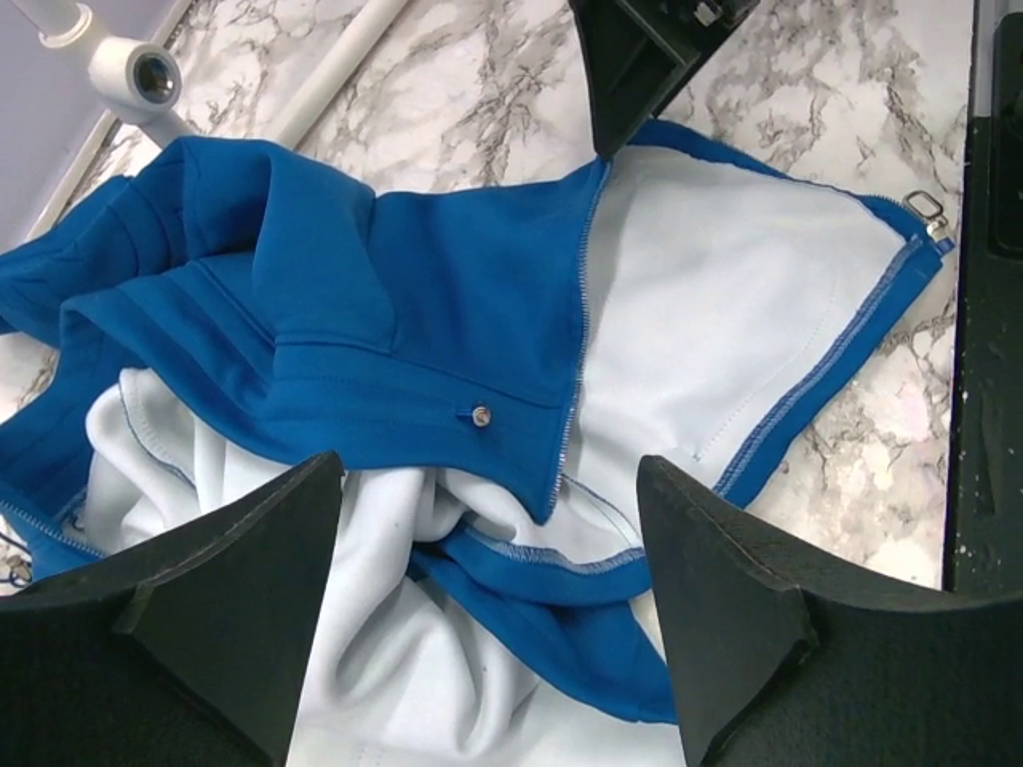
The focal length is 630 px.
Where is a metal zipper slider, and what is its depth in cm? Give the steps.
Pixel: (921, 203)
Endpoints: (913, 192), (952, 240)
Apparent span = √((952 − 913)² + (240 − 192)²) = 62 px
True span ≈ 4.1 cm
Distance = focal length × true span / apparent span = 630 × 4.1 / 62 = 41.7 cm
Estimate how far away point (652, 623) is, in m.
0.337
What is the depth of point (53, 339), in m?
0.421
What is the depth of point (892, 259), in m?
0.378
